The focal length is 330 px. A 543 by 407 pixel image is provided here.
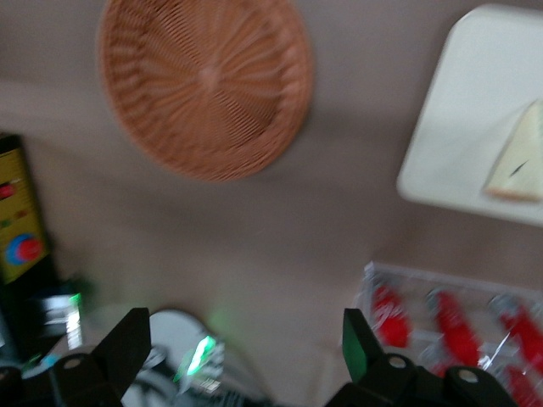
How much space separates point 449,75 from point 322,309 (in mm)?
467

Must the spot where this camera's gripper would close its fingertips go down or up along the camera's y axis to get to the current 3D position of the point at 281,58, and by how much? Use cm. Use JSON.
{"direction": "up", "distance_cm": 25.9}

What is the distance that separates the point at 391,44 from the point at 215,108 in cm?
26.4

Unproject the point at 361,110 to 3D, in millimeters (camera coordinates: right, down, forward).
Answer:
(130, -144, 484)

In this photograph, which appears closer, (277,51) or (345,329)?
(345,329)

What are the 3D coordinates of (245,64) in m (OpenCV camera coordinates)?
(-0.040, -0.205, 0.467)

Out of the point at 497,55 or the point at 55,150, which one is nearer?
the point at 497,55

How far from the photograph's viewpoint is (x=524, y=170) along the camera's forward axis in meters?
0.469

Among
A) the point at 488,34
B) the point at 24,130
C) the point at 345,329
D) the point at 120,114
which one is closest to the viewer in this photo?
the point at 345,329

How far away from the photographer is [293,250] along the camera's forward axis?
614mm

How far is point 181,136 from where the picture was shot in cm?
52.4

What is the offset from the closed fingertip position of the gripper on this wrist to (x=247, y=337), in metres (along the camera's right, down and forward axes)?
(-0.047, 0.237, 0.571)

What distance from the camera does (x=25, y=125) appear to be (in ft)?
1.870

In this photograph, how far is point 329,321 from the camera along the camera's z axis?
68.2cm

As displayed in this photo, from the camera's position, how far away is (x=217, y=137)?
1.703ft

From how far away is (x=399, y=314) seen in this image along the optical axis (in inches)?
20.37

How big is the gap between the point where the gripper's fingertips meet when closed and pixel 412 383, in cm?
8.6

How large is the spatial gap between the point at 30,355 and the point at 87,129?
481 mm

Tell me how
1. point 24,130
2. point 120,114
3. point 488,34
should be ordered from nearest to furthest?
1. point 488,34
2. point 120,114
3. point 24,130

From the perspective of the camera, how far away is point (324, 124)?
500mm

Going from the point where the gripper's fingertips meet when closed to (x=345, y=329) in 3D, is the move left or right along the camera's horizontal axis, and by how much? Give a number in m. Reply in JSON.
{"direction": "right", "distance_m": 0.043}

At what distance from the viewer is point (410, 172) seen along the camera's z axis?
513 mm

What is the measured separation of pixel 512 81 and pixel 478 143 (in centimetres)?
8.8

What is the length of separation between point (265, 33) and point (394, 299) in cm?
45.8

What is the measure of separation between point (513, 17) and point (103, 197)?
0.688 metres

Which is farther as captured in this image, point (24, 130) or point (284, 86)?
point (24, 130)

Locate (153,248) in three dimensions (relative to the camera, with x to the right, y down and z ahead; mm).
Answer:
(-241, 80, 655)
